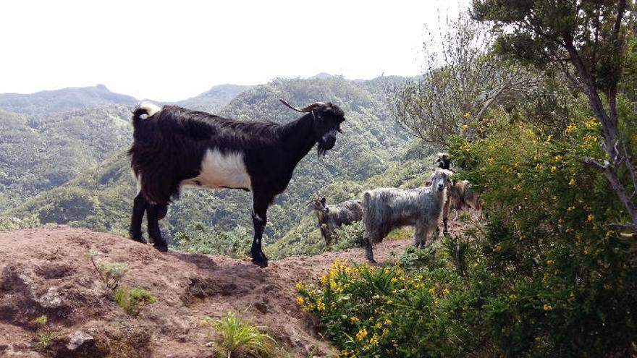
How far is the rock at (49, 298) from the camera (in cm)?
443.0
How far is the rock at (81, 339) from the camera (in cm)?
418.0
